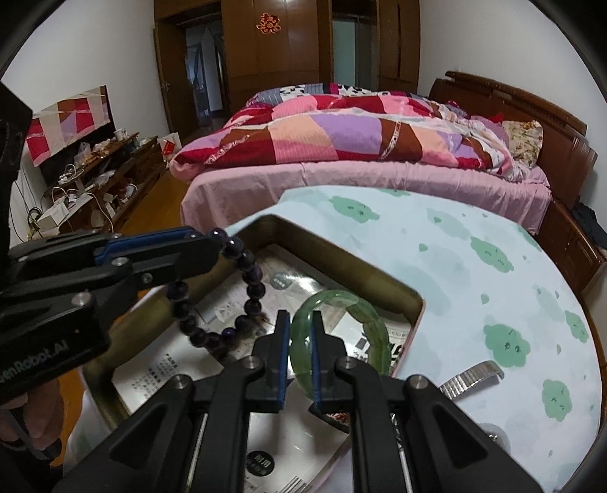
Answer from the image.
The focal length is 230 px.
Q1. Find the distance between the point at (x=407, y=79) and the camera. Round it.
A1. 215 centimetres

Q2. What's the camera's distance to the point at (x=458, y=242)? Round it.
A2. 22 centimetres

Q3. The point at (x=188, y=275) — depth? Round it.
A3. 10 centimetres

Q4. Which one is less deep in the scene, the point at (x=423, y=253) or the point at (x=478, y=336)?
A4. the point at (x=478, y=336)

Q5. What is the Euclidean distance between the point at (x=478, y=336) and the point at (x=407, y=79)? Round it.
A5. 347 centimetres

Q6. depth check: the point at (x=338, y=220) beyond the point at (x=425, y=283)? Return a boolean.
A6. true

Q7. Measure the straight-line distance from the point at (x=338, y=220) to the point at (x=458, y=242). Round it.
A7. 15 centimetres

